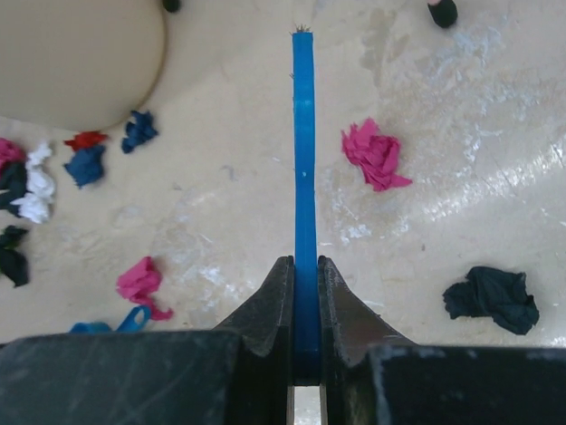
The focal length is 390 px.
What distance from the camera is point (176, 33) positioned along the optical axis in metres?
0.465

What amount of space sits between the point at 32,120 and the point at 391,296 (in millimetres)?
416

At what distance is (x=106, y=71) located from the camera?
1.343ft

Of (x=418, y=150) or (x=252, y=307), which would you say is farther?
(x=418, y=150)

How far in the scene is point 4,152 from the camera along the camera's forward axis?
551 millimetres

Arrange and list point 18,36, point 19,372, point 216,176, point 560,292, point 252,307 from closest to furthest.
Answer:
point 19,372
point 252,307
point 560,292
point 18,36
point 216,176

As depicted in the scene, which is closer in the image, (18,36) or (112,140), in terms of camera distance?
(18,36)

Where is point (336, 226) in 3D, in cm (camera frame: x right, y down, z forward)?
(5.0, 1.4, 36.4)

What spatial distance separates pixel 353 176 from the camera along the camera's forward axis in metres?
0.360

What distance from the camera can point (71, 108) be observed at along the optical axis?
0.429 meters

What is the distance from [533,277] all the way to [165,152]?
0.388 meters

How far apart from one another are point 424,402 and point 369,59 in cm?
37.3

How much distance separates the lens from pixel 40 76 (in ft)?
1.214

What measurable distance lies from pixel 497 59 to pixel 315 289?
29.7 cm

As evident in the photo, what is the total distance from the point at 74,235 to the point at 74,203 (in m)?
0.040

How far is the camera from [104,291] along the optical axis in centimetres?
48.4

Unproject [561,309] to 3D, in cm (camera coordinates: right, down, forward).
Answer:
(21.2, 7.4, 28.2)

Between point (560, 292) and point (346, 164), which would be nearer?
point (560, 292)

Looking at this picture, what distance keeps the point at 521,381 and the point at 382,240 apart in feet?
1.055

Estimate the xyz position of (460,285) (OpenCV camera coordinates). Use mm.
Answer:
(143, 59, 306)

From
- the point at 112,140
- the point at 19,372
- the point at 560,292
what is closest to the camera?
the point at 19,372

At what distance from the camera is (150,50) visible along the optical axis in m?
0.440

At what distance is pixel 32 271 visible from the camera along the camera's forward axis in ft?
1.785
